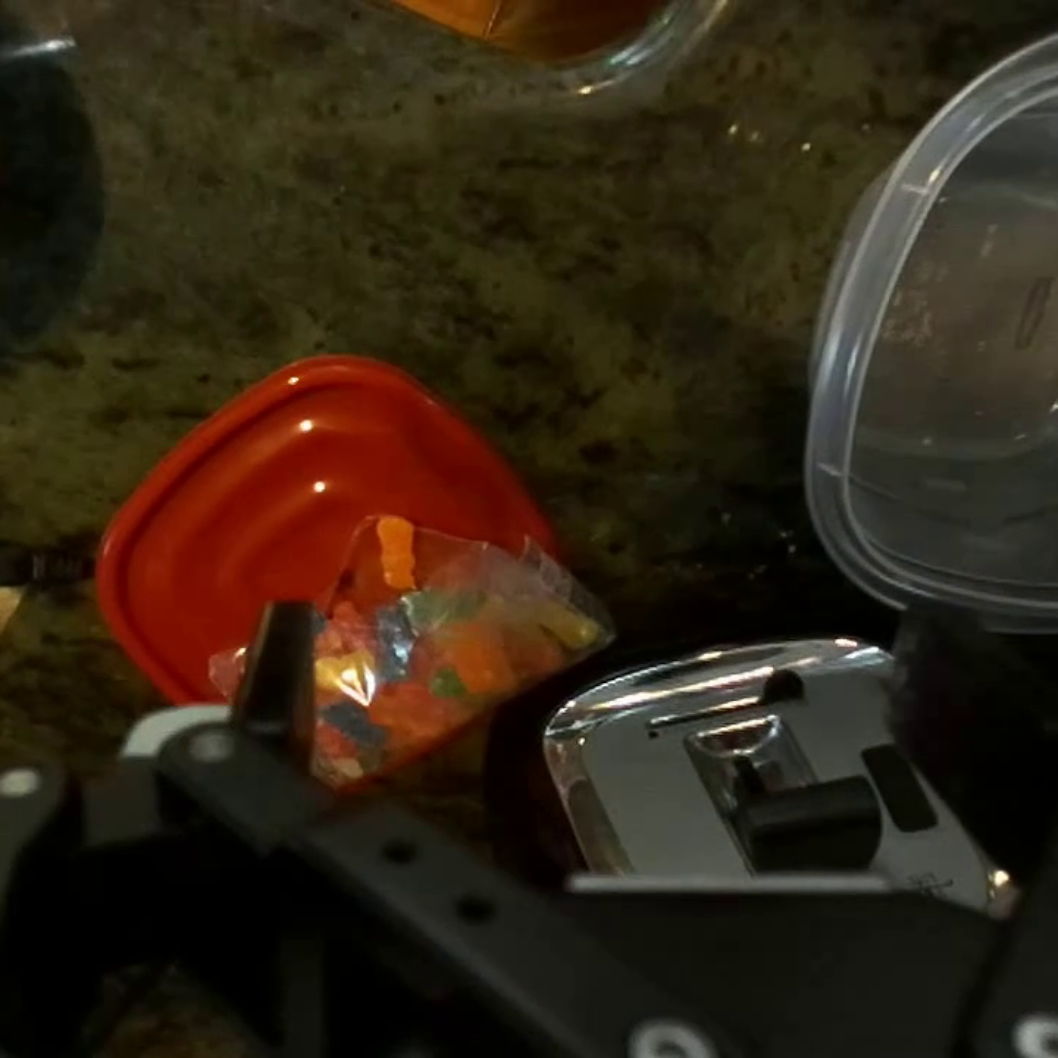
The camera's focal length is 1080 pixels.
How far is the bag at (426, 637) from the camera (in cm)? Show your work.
Real span: about 8.3 cm
Opposite edges: (358, 528), (477, 719)
Apparent span = sqrt((477 - 358)^2 + (719 - 528)^2) = 225 px
Depth = focal length * real span / apparent span = 1080 * 8.3 / 225 = 39.8 cm
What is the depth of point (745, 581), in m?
0.42
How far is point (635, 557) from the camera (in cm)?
41.8
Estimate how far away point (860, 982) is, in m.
0.09
